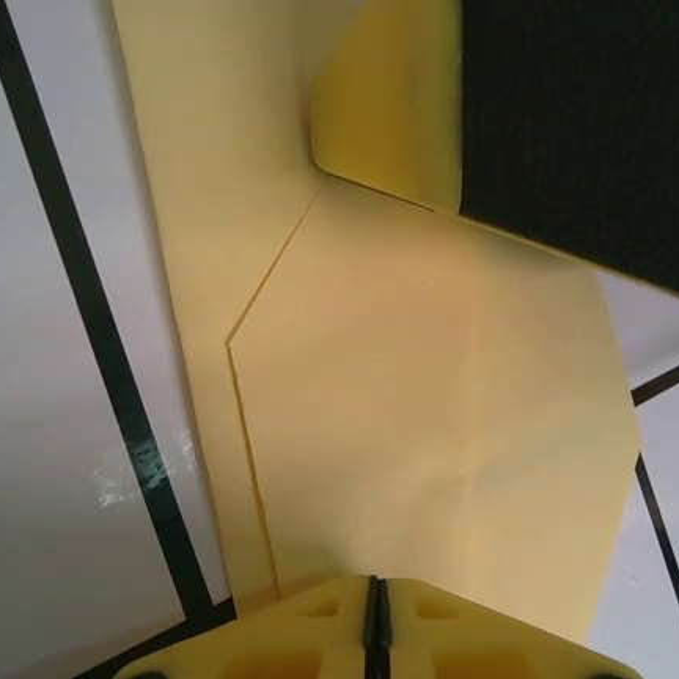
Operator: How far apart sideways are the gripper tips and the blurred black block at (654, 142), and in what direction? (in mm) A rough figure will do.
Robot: right 28
